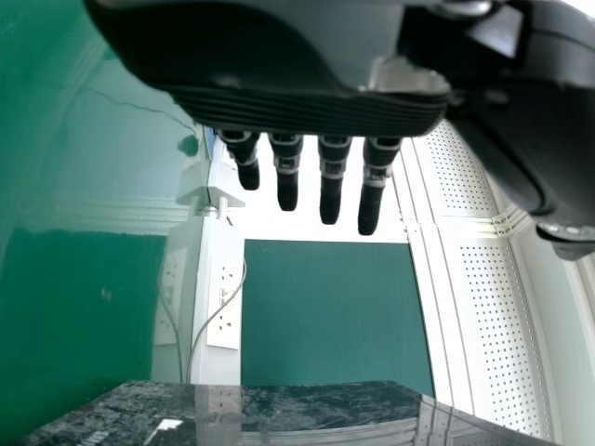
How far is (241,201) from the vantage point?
0.794 m

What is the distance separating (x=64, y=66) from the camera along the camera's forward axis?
0.657 feet

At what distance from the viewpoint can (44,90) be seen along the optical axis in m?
0.183
